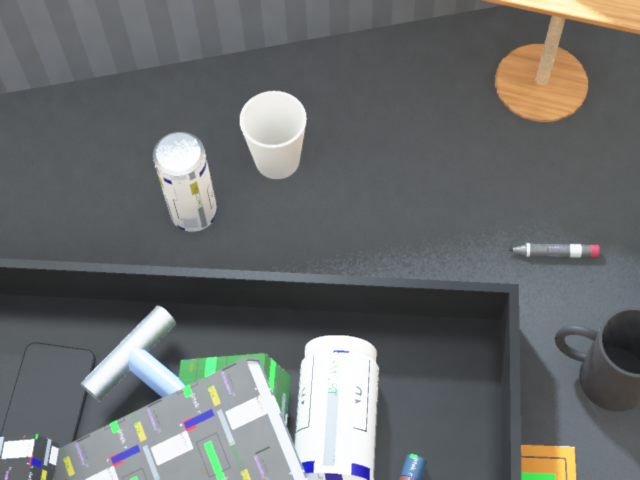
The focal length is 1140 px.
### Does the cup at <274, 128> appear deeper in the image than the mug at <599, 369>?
yes

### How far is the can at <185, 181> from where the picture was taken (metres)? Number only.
1.17

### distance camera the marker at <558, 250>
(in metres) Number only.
1.24

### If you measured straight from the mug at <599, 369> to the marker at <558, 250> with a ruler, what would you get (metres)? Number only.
0.17

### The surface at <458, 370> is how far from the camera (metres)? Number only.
1.19

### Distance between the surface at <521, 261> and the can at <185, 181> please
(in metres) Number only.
0.38

